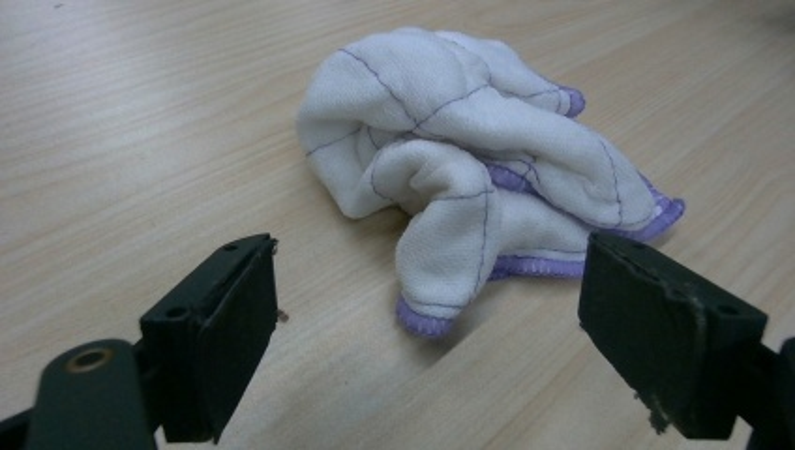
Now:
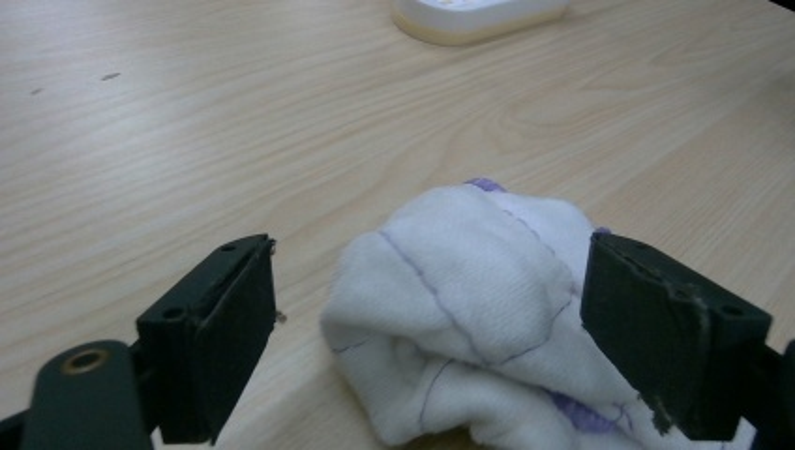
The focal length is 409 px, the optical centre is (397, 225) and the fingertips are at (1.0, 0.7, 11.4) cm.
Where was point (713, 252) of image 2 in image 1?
[651, 115]
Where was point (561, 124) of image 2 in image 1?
[521, 25]
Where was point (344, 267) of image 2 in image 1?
[311, 80]
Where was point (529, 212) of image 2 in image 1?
[465, 41]
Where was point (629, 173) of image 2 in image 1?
[581, 59]
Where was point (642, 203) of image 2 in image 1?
[590, 81]
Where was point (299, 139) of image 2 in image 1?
[285, 37]
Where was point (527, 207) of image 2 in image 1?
[465, 40]
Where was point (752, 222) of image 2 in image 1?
[691, 95]
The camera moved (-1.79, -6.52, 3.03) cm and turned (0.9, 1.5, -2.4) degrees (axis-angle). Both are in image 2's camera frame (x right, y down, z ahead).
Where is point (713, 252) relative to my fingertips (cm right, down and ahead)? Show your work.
Same point in image 1: (651, 115)
Lens distortion: small
Corrected for the turn = (651, 115) rotated by (-0.9, -1.5, 2.4) degrees = (640, 134)
Parallax in y = 134 - 252 = -118 px
Pixels from centre = 134 - 225 = -91 px
Depth = (focal length * move down - pixels from centre * move ahead) / parallax = (409 * (-6.52) - (-91) * 3.03) / (-118) = (-2666.68 - (-275.73)) / (-118) = -2390.95 / (-118) = 20.3 cm
Right of the camera: about 15.9 cm
Down from the camera: about 1.3 cm
Offset = (right, down, depth) - fingertips = (15.9, 1.3, 20.3) - (1.0, 0.7, 11.4) = (14.9, 0.6, 8.9) cm
Between the fingers? no
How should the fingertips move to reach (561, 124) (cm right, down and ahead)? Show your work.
Same point in image 1: (521, 25)
Lens distortion: small
Corrected for the turn = (521, 25) rotated by (-0.9, -1.5, 2.4) degrees = (517, 39)
Parallax in y = 39 - 124 = -85 px
Pixels from centre = 39 - 225 = -186 px
Depth = (focal length * move down - pixels from centre * move ahead) / parallax = (409 * (-6.52) - (-186) * 3.03) / (-85) = (-2666.68 - (-563.58)) / (-85) = -2103.1 / (-85) = 24.7 cm
Right of the camera = (x - centre x) * depth / focal length = (561 - 397) * 24.7 / 409 = 9.9 cm
Down from the camera = (y - centre y) * depth / focal length = (124 - 225) * 24.7 / 409 = -6.1 cm
Offset = (right, down, depth) - fingertips = (9.9, -6.1, 24.7) - (1.0, 0.7, 11.4) = (8.9, -6.8, 13.3) cm
Between the fingers? no
